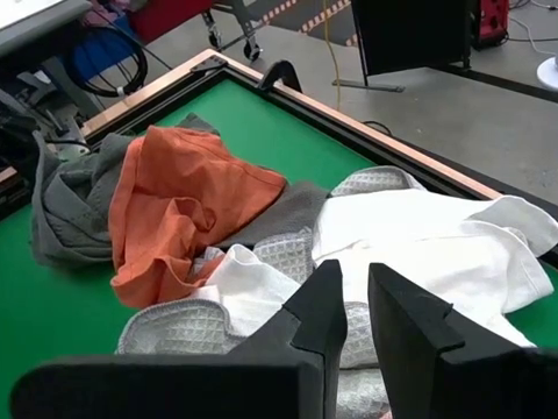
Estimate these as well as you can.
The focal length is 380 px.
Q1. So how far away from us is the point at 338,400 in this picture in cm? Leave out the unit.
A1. 25.3

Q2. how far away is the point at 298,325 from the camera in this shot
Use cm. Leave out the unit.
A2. 6.8

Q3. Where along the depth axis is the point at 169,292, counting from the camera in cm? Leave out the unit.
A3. 28.6

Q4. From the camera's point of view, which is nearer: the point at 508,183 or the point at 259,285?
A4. point at 259,285

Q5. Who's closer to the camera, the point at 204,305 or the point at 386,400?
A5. point at 386,400

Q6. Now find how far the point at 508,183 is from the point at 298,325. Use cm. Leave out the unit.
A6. 169.3

